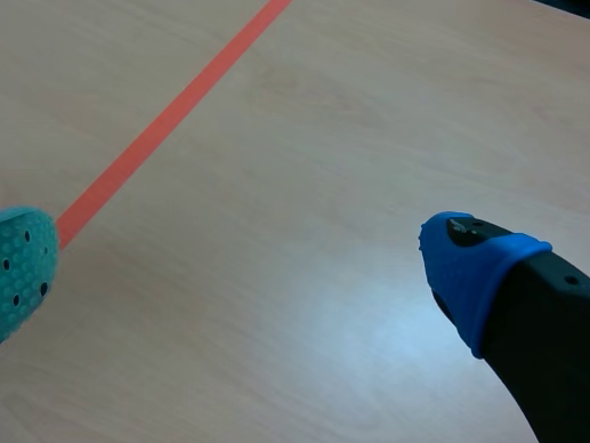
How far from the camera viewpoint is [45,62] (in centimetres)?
40.2

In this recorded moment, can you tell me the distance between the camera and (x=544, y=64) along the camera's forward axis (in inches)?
18.18

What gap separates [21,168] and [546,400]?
37.9 centimetres

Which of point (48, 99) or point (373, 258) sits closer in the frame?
point (373, 258)

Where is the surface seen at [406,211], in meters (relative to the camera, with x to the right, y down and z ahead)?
(0.088, -0.008, 0.358)

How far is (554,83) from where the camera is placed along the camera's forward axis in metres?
0.45

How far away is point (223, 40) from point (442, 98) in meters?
0.22

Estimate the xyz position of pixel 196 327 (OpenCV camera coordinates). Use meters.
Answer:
(-0.065, 0.070, 0.296)

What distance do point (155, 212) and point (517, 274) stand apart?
0.954 feet

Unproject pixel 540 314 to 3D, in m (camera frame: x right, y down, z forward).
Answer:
(0.043, 0.016, 0.080)

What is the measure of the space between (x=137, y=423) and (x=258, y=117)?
0.840 ft

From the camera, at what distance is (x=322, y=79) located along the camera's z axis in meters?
0.42

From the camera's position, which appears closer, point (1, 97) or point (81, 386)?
point (81, 386)

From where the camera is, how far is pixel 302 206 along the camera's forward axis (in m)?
0.35

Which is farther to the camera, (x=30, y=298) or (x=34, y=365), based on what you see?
(x=34, y=365)

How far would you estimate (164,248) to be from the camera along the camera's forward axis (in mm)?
322

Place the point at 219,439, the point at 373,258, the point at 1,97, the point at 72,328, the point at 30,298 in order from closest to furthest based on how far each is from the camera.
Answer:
the point at 30,298 → the point at 219,439 → the point at 72,328 → the point at 373,258 → the point at 1,97

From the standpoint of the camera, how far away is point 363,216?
351 mm

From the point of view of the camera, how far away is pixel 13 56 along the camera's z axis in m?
0.40

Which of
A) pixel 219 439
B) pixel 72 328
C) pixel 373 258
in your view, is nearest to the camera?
pixel 219 439

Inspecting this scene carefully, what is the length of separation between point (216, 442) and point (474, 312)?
0.715 feet

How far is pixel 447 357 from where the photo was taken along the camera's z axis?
0.30 metres

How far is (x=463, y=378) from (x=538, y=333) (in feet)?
0.79
